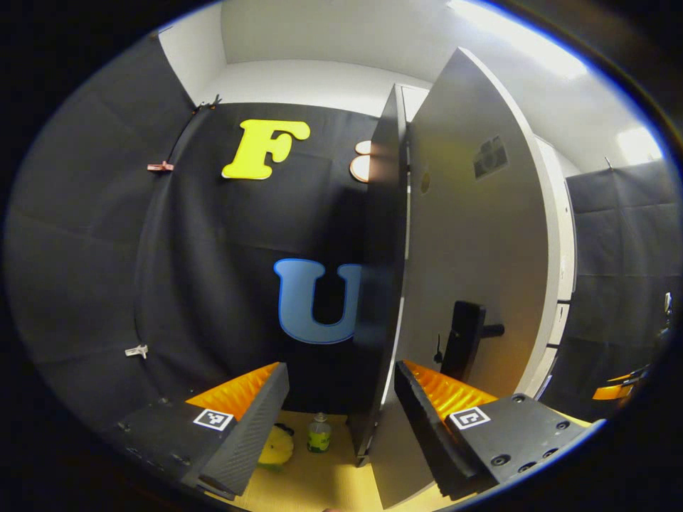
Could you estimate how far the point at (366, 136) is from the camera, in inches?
29.9 in

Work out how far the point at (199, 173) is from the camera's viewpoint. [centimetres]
63.4 cm

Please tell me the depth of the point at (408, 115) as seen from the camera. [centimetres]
35.3 cm

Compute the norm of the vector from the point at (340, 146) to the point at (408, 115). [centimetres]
43.3 cm

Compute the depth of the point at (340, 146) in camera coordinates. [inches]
29.1 in

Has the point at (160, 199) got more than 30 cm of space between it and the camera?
yes

